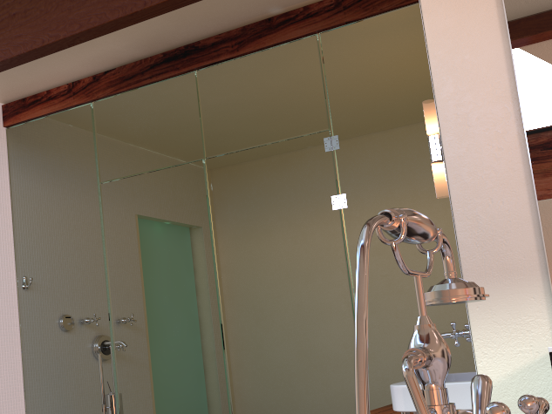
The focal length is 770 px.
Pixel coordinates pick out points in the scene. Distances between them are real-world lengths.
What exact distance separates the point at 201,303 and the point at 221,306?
0.11 m

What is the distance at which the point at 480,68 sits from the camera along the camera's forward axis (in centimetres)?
234

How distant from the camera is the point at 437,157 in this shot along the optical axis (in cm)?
261

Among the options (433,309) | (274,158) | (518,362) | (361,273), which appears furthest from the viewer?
(274,158)

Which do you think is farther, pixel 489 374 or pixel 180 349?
pixel 180 349

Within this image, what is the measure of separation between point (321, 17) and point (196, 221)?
1.15 meters

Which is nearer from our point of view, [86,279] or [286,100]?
[286,100]

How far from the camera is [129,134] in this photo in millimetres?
4184

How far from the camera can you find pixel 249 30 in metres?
3.94

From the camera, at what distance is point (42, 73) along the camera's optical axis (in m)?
4.27

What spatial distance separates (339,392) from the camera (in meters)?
3.46

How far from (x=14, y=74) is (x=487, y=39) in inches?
110

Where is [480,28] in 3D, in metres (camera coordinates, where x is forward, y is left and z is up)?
(2.36, -0.59, 0.52)

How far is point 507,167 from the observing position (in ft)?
7.39

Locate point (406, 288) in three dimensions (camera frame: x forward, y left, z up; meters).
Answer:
(3.39, -0.56, -0.36)

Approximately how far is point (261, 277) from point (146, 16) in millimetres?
1341

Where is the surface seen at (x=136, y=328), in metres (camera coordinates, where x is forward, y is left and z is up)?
(3.99, 0.73, -0.64)

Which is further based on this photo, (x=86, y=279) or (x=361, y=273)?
(x=86, y=279)

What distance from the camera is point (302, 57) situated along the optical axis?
3.80 meters

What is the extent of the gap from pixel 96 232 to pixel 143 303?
51 centimetres

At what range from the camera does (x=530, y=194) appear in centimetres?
221

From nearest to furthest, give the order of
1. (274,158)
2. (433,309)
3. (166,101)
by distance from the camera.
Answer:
(433,309) → (274,158) → (166,101)

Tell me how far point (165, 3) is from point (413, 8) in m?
1.23
